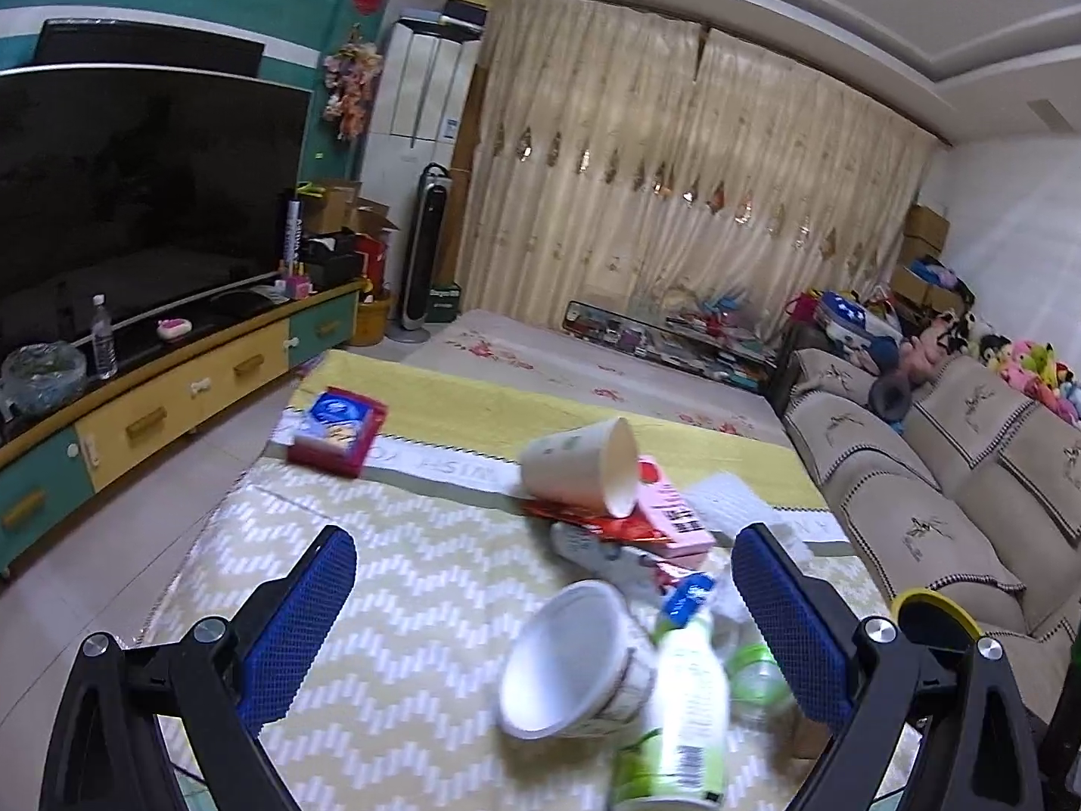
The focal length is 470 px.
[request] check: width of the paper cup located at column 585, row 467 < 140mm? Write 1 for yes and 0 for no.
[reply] 1
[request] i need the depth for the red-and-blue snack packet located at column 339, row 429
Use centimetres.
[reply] Looks like 37.6cm.
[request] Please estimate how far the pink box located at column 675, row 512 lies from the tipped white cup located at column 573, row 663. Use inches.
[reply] Around 7.5in.
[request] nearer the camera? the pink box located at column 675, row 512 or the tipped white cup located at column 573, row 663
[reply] The closer one is the tipped white cup.
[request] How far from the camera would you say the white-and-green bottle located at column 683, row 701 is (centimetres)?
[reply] Roughly 19.8cm.
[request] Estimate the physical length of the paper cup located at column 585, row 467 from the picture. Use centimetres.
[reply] I'd put the paper cup located at column 585, row 467 at 9.9cm.
